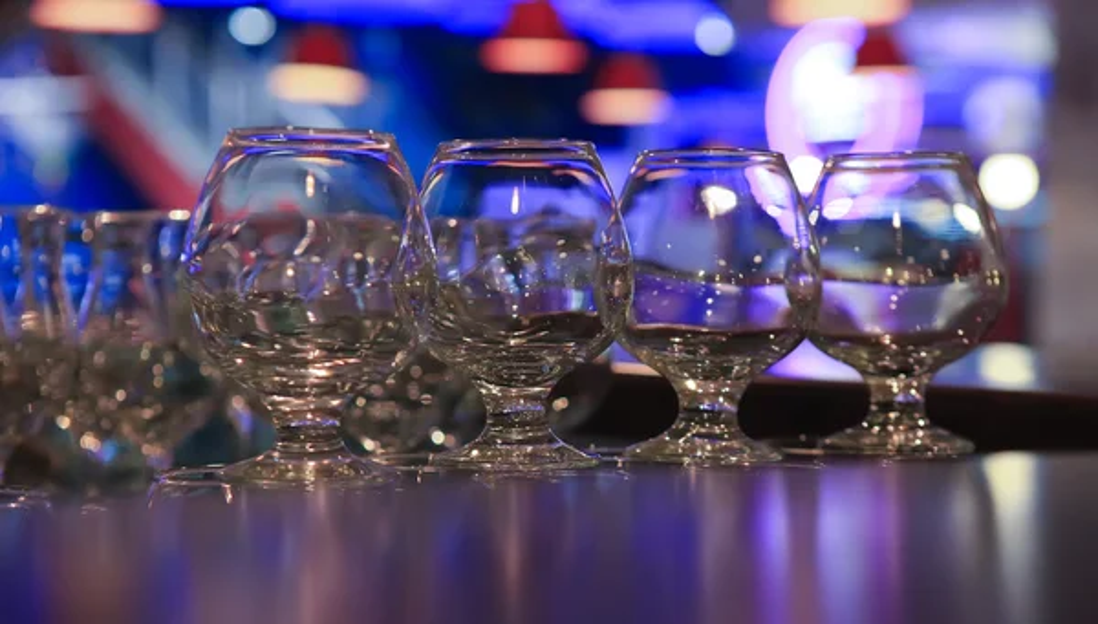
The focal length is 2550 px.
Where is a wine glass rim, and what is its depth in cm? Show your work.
Pixel: (310, 136)
Edges: (226, 136), (396, 139)
Apparent size = sqrt((396 - 226)**2 + (139 - 136)**2) = 170 px
Physical size ~ 6.1 cm
Distance from the camera = focal length * physical size / apparent size = 2550 * 6.1 / 170 = 91.5 cm
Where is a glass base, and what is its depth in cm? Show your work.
Pixel: (291, 471)
Edges: (161, 474), (394, 471)
Apparent size = sqrt((394 - 161)**2 + (474 - 471)**2) = 233 px
Physical size ~ 8.1 cm
Distance from the camera = focal length * physical size / apparent size = 2550 * 8.1 / 233 = 88.6 cm
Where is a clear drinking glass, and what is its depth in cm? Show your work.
Pixel: (301, 286)
Edges: (301, 129), (304, 484)
Apparent size = sqrt((304 - 301)**2 + (484 - 129)**2) = 355 px
Physical size ~ 12.5 cm
Distance from the camera = focal length * physical size / apparent size = 2550 * 12.5 / 355 = 89.8 cm
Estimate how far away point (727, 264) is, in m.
0.951
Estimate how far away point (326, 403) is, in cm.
90.6
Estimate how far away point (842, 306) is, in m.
1.032
